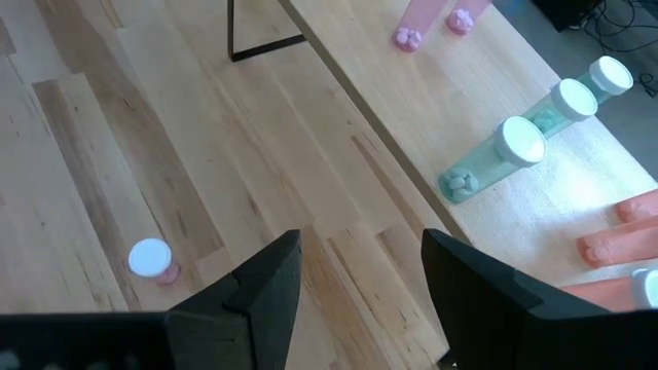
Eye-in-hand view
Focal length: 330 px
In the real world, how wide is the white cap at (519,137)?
It's about 1.0 inches across.
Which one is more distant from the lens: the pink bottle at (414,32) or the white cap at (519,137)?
The pink bottle, it's more distant.
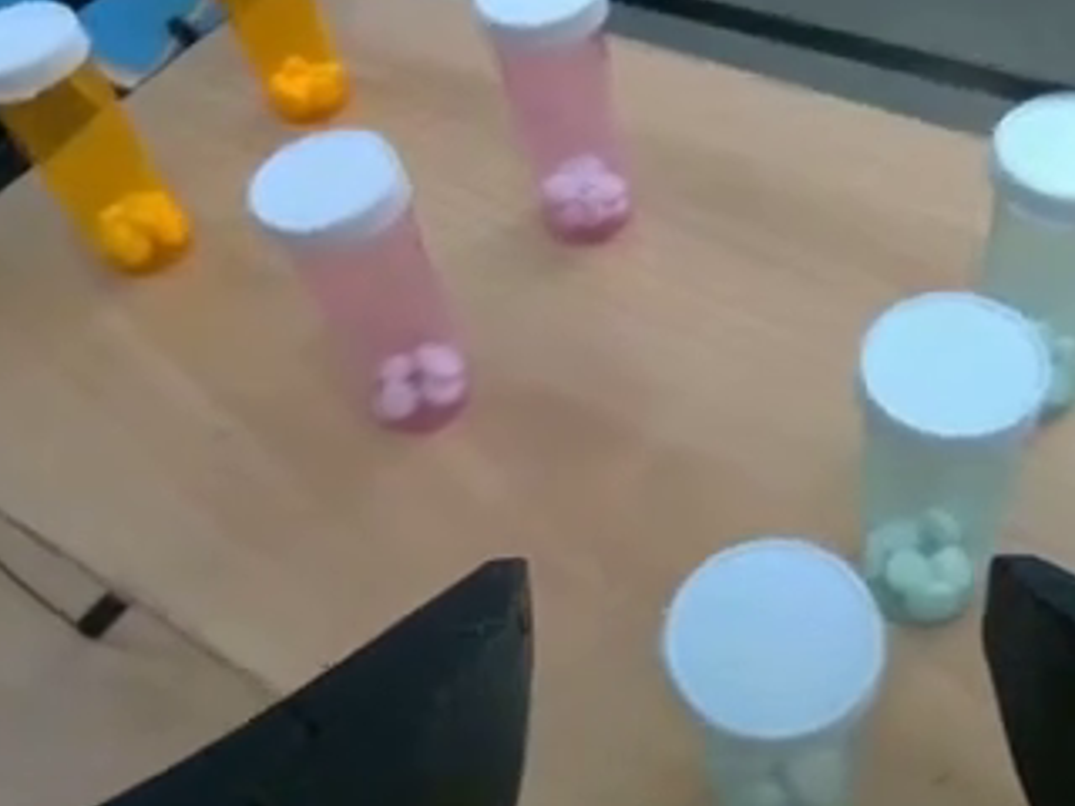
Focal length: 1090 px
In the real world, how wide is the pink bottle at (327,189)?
It's about 0.9 inches across.
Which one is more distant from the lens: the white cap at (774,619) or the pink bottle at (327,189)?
The pink bottle, it's more distant.
